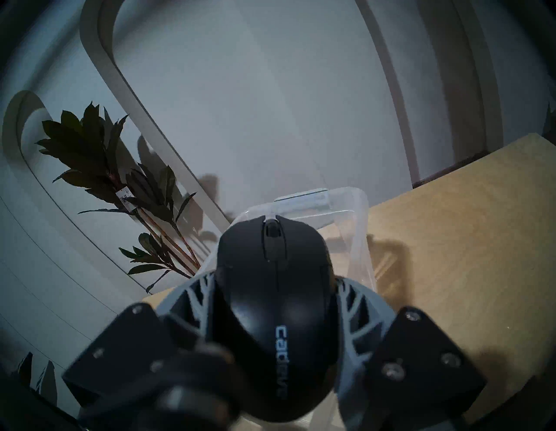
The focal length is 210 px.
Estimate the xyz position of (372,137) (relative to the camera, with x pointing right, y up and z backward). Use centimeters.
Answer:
(57.5, 44.9, -119.2)

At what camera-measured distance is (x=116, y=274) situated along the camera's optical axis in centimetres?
190.2

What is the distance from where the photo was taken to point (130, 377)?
46mm

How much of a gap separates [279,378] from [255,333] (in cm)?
2.0

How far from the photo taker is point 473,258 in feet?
0.839

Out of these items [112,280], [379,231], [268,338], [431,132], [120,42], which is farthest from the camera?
[112,280]

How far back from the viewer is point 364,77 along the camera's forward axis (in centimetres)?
101.8

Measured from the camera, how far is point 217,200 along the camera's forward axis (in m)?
1.585

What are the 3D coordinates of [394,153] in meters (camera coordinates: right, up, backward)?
(0.736, 0.376, -1.241)

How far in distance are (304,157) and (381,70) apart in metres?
0.668

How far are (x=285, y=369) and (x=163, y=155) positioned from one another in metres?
1.413

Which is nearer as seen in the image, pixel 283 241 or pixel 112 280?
pixel 283 241

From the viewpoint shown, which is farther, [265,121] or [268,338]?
[265,121]

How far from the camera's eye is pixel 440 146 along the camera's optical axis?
4.559ft

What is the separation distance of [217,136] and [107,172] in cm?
67.7

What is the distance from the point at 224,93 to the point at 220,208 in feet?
2.629

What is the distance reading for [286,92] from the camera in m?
1.065

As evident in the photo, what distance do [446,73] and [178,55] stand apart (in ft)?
5.580

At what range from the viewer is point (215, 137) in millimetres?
1343

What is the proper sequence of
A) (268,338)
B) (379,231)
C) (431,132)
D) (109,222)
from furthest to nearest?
(109,222) > (431,132) > (379,231) > (268,338)

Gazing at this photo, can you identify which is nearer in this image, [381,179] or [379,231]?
[379,231]

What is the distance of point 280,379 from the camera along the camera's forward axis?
7.6 centimetres

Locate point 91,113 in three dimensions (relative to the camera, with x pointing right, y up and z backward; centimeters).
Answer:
(-85.3, 46.8, -82.0)
